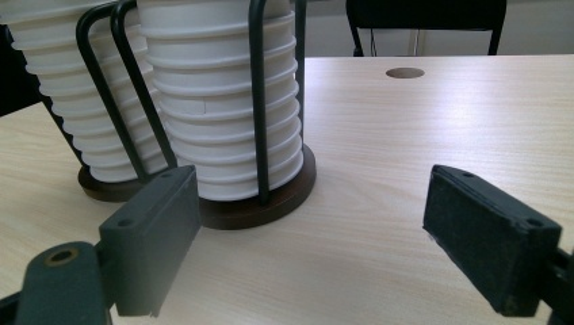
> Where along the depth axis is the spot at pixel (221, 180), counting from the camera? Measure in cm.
17.6 cm
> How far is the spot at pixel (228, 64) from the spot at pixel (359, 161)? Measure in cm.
13.4 cm
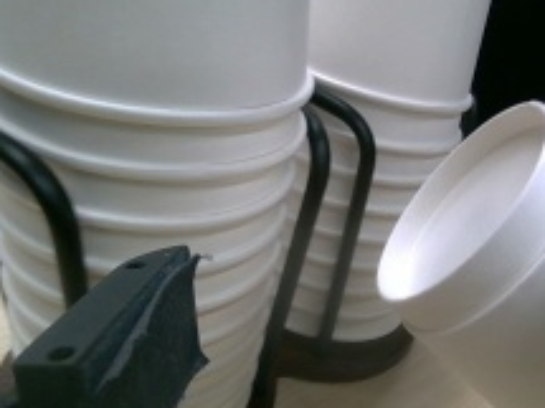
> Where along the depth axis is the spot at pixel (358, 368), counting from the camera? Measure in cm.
25.2 cm
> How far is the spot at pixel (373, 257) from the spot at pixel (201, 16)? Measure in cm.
13.8 cm
